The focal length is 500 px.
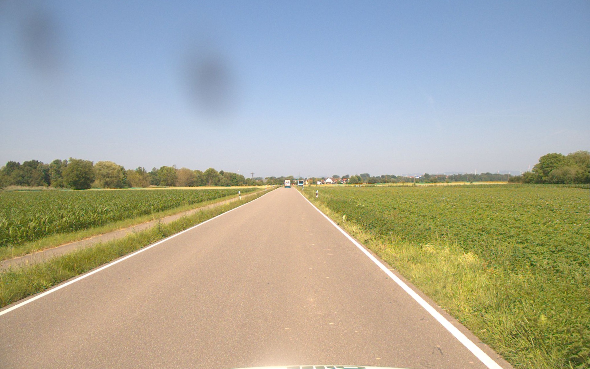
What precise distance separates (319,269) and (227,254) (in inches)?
111

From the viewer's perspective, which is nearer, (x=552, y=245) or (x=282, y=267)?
(x=282, y=267)

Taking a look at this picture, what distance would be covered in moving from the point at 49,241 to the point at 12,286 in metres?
11.3

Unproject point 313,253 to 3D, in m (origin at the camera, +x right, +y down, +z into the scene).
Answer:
(0.31, 1.52, 11.00)

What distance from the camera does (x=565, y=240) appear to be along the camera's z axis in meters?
11.8

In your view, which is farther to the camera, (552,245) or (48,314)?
(552,245)

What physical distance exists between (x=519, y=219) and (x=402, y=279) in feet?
45.2

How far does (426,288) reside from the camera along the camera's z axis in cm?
735

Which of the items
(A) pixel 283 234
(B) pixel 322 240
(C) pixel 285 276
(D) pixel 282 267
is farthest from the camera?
(A) pixel 283 234

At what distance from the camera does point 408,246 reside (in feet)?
34.2

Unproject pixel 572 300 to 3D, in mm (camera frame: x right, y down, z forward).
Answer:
(3056, 1271, 5567)

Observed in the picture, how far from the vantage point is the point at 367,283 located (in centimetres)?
774

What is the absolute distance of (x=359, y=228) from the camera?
1587cm

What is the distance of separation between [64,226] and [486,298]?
18556 mm

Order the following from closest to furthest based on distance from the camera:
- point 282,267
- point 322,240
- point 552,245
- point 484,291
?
point 484,291 → point 282,267 → point 552,245 → point 322,240

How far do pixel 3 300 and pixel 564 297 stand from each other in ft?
23.8

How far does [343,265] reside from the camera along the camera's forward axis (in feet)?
31.2

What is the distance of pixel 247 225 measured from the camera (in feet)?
62.1

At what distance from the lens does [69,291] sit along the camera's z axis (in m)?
7.74

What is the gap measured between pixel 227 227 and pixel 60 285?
10.4m

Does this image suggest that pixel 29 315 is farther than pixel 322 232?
No

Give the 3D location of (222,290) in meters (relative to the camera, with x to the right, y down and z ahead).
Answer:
(-1.14, 1.51, 7.23)

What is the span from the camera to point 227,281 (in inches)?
314
